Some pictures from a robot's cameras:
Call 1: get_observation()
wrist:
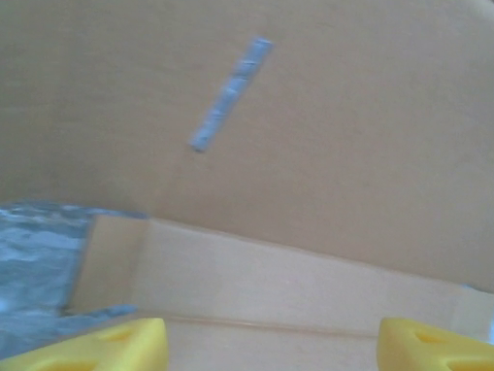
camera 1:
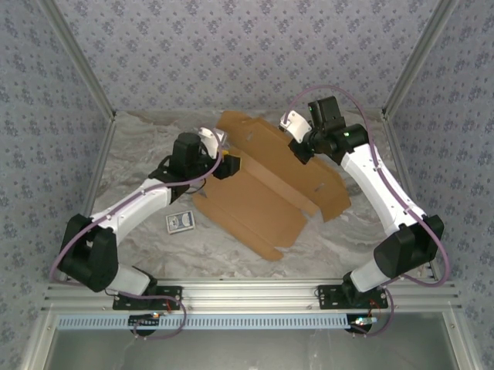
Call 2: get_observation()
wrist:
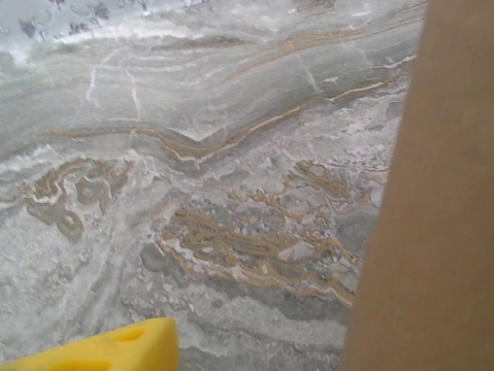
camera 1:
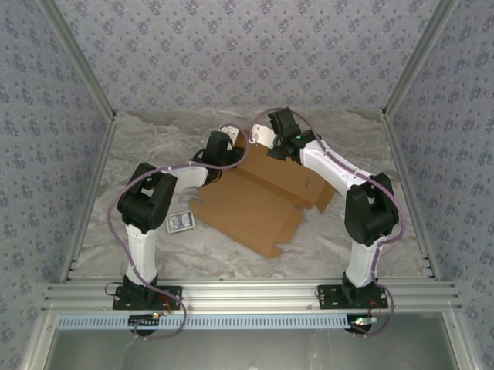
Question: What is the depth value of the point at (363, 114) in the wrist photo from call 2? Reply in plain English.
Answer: The point at (363, 114) in the wrist photo from call 2 sits about 0.215 m away.

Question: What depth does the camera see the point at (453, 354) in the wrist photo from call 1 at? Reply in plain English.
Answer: It's about 0.067 m away.

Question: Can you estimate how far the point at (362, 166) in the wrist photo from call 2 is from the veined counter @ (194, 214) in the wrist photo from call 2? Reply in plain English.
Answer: Roughly 0.090 m.

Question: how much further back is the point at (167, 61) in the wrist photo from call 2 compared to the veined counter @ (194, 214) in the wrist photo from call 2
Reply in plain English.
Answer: About 0.063 m.

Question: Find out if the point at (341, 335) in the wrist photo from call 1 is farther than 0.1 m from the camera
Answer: Yes.

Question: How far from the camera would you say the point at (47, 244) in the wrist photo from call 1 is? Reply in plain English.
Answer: 0.297 m or so.

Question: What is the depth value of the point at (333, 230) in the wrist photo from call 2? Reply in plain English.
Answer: Depth: 0.178 m.

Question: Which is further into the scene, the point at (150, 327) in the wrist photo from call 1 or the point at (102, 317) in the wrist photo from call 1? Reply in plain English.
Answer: The point at (102, 317) in the wrist photo from call 1 lies farther out.

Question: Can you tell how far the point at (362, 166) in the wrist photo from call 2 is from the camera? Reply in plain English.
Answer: Close to 0.196 m.

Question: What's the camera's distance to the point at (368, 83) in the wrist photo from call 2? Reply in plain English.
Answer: About 0.228 m from the camera.

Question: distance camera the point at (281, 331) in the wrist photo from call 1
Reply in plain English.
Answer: Estimated at 0.300 m.

